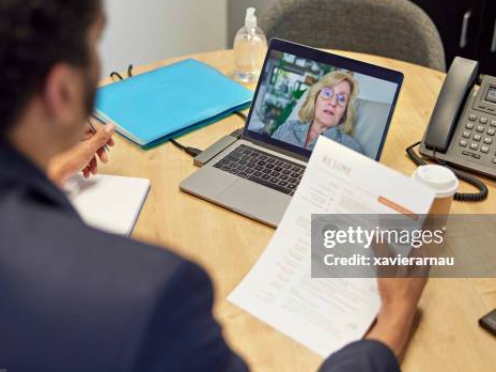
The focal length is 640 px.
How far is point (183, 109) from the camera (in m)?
1.52
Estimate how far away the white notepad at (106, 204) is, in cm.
119.2
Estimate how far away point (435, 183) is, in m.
0.99
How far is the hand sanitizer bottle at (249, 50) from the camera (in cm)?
167.8
